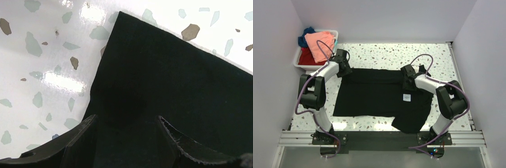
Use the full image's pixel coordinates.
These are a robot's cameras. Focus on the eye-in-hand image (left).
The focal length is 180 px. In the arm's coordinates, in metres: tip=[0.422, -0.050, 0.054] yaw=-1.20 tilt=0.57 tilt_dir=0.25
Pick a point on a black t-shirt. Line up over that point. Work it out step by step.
Black t-shirt: at (183, 84)
Where the gripper would land: (125, 103)
Error right in the picture: about 0.061 m
Error up in the picture: about 0.020 m
Picture right, in the arm's axes = (cos(yaw), sin(yaw)) = (cos(-1.20), sin(-1.20)) = (0.362, -0.932)
Picture up, in the arm's axes = (-sin(yaw), cos(yaw)) = (0.932, 0.362)
Move = error right * picture right + error up * picture up = 0.061 * (0.362, -0.932) + 0.020 * (0.932, 0.362) = (0.041, -0.050) m
New position = tip + move = (0.422, -0.050) + (0.041, -0.050) = (0.463, -0.100) m
Length of the move = sqrt(0.041^2 + (-0.050)^2) = 0.065 m
Lined up before the move (within 0.02 m)? 0.065 >= 0.02, so no
